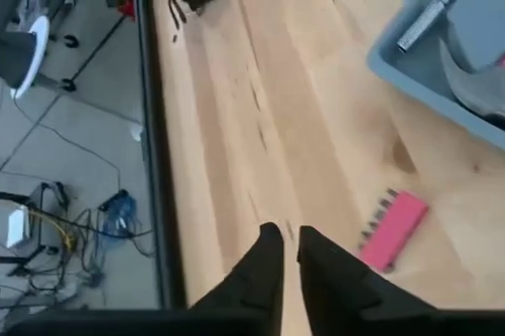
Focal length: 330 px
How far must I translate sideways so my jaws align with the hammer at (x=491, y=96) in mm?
108 millimetres to the right
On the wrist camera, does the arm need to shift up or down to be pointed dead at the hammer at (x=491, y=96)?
up
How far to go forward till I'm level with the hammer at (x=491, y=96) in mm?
80 millimetres
